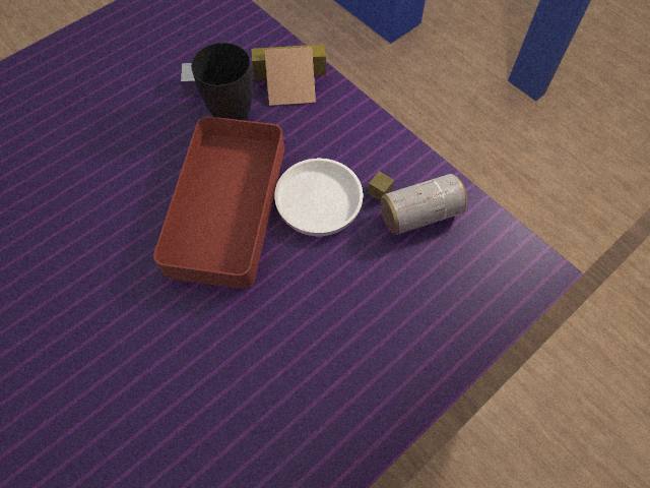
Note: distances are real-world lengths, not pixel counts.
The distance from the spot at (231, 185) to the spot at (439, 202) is 344 millimeters.
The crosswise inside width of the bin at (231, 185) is 141 millimeters.
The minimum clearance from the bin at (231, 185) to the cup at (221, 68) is 6 millimeters.
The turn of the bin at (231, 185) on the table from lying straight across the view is 81°.
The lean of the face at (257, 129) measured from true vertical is 0°.
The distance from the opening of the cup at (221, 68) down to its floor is 116 millimeters.
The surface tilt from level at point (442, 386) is 0°.
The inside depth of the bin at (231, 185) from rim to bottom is 45 millimeters.
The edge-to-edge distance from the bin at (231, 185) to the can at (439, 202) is 176 millimeters.
